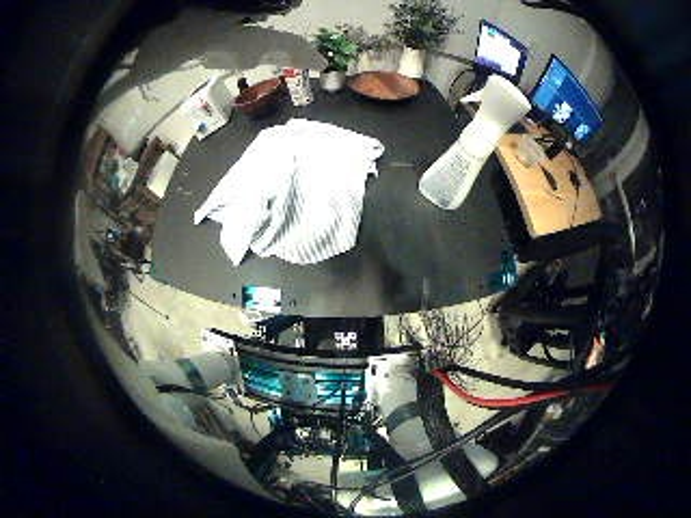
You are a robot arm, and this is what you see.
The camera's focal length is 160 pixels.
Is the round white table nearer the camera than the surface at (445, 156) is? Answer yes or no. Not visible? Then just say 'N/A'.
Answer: N/A
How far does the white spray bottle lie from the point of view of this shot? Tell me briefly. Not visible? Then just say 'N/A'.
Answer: Depth: 0.194m.
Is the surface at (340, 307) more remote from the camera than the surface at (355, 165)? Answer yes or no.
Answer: No.
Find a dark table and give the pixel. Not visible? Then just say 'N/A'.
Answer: (411, 249)
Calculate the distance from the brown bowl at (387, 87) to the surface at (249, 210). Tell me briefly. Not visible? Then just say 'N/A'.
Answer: 0.591m or so.
